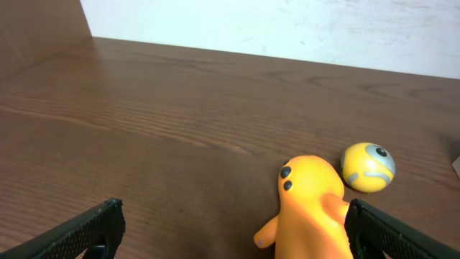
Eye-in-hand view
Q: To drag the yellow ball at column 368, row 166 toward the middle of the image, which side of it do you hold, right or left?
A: left
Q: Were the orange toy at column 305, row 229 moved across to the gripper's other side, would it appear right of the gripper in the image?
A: no
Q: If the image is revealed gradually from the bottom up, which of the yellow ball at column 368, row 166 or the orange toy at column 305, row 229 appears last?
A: the yellow ball
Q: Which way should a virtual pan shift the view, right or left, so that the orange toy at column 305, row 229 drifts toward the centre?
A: right
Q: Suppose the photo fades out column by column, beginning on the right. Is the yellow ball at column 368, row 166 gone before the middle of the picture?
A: yes
